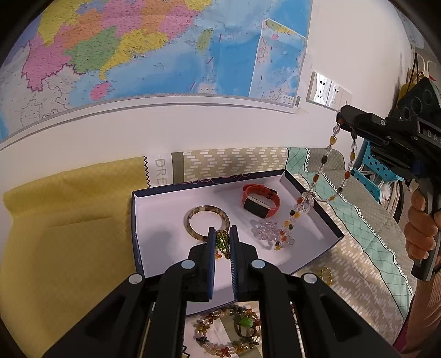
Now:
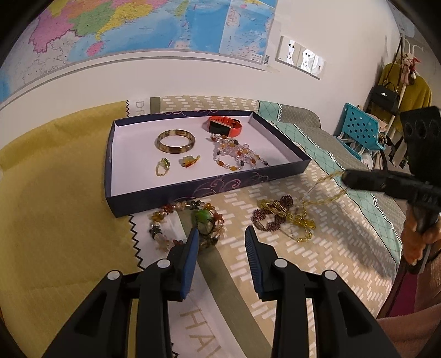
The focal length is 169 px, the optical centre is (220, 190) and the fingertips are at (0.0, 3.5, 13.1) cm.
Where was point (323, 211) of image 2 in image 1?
[348, 289]
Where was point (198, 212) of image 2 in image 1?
[241, 320]
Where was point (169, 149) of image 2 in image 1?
[203, 239]
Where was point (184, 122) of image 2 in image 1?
[214, 194]
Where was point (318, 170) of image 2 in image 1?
[347, 238]
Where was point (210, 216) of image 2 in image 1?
[252, 323]
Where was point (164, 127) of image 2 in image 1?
[192, 198]
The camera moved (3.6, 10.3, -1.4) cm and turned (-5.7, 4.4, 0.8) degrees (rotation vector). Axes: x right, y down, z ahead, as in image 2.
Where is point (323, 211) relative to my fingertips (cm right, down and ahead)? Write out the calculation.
Same point in image 1: (348, 289)
Lens distortion: too large to triangulate
Estimated depth ~ 21.7 cm
Right of the camera ~ 15.2 cm
Down from the camera ~ 3.1 cm
From the fingertips = (right, down, depth) - fingertips = (15.2, 3.1, 21.7) - (0.0, 3.5, 13.1) = (15.2, -0.4, 8.6) cm
Between the fingers? no
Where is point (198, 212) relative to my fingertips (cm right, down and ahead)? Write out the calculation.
Same point in image 1: (241, 320)
Lens distortion: too large to triangulate
Estimated depth ~ 17.0 cm
Right of the camera = (x - centre x) * depth / focal length = (198 - 220) * 17.0 / 169 = -2.2 cm
Down from the camera = (y - centre y) * depth / focal length = (212 - 190) * 17.0 / 169 = 2.2 cm
From the fingertips = (right, down, depth) - fingertips = (-2.2, 2.2, 17.0) - (0.0, 3.5, 13.1) = (-2.2, -1.3, 3.9) cm
Between the fingers? no
